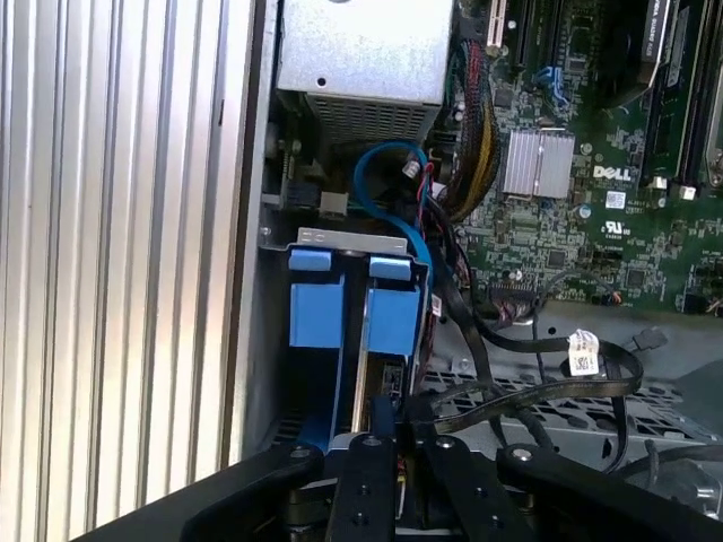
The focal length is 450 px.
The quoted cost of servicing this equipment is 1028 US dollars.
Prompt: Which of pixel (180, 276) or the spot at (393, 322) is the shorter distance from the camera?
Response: the spot at (393, 322)

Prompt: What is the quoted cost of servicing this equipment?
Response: 1028 US dollars

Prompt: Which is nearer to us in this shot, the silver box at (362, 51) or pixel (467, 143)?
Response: the silver box at (362, 51)

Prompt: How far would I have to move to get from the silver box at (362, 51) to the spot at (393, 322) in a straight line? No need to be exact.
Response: 4 inches

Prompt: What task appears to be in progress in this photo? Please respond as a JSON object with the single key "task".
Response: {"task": "working on the internal components of an open computer with a gripper"}

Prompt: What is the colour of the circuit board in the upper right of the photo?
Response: The circuit board is green.

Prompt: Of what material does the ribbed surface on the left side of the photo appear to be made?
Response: The ribbed surface appears to be made of metal.

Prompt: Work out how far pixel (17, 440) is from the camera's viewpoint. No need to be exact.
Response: 14 inches

